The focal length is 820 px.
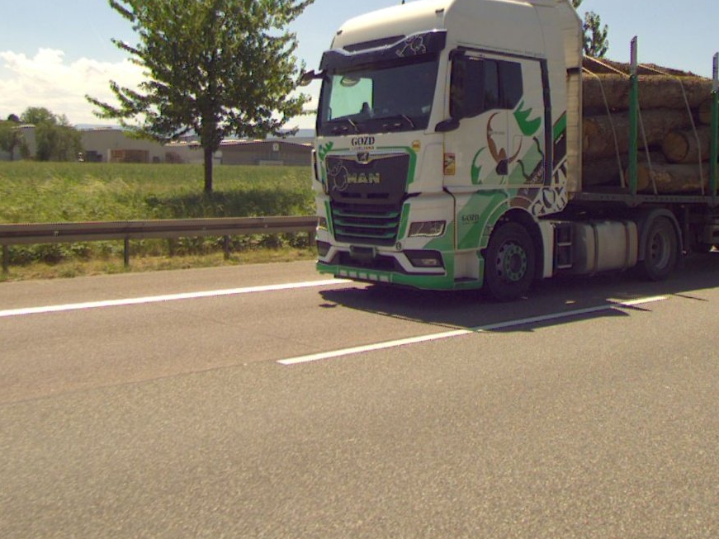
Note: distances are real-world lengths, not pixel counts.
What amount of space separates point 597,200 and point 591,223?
1.00 metres

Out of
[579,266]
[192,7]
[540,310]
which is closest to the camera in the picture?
[540,310]

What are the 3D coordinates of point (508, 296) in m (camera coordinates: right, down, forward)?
(1.89, 0.32, 10.60)

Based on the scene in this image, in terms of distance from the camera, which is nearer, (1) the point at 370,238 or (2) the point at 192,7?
(1) the point at 370,238

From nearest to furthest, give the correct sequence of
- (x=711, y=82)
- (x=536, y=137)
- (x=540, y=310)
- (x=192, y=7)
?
(x=540, y=310)
(x=536, y=137)
(x=711, y=82)
(x=192, y=7)

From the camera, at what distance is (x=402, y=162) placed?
10058 mm

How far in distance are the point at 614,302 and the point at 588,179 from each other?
1956mm

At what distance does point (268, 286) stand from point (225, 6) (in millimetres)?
11525

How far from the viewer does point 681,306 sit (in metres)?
9.84

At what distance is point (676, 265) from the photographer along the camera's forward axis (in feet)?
42.3

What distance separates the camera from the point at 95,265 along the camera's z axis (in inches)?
536

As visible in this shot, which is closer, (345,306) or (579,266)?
(345,306)

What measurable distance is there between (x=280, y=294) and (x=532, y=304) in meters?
3.14

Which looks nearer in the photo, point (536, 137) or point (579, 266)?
point (536, 137)

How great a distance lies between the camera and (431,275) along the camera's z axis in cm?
991

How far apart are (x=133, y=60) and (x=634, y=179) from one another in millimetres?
13885

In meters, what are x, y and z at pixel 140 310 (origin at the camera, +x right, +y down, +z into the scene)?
(-2.46, 0.44, 9.25)

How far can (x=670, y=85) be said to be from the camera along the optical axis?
13.2 meters

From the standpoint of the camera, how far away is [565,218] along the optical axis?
11.1 metres

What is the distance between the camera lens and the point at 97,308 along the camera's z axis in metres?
9.35

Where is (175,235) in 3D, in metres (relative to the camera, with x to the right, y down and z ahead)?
(-3.17, -0.57, 14.06)

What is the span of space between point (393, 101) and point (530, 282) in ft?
10.8

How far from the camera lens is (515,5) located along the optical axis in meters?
10.2
